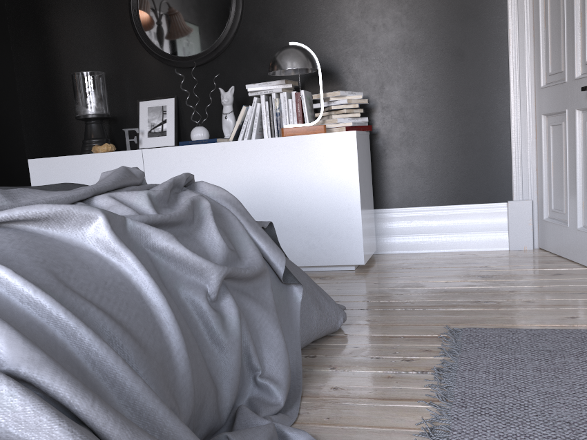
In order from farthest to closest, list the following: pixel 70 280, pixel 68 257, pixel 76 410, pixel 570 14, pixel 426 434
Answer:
pixel 570 14 → pixel 426 434 → pixel 68 257 → pixel 70 280 → pixel 76 410

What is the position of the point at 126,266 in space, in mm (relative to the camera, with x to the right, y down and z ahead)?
(-423, 117, 1545)

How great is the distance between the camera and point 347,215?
3.86m

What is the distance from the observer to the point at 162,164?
4.15 m

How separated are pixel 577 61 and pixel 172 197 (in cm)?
252

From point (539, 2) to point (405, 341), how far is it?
2613 mm

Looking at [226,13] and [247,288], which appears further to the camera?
[226,13]

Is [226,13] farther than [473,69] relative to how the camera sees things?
Yes

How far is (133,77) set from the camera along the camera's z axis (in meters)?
4.84

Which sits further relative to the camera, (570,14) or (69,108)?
(69,108)

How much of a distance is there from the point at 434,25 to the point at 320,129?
112 cm

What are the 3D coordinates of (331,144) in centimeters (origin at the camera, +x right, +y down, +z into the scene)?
(24, -47, 382)

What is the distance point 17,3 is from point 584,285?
468 centimetres

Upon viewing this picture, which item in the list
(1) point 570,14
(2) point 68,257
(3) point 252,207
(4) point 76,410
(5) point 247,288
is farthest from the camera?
(3) point 252,207

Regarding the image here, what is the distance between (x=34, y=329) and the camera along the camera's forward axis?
1.14 metres

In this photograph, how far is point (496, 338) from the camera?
238cm

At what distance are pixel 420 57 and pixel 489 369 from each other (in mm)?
2734

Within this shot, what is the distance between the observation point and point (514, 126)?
4.12m

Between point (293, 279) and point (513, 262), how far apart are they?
2.07 meters

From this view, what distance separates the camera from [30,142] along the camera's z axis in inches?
203

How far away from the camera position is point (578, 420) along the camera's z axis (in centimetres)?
165

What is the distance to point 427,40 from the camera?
4225 mm

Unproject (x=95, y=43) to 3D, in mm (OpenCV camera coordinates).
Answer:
(-1570, -1396, 4888)
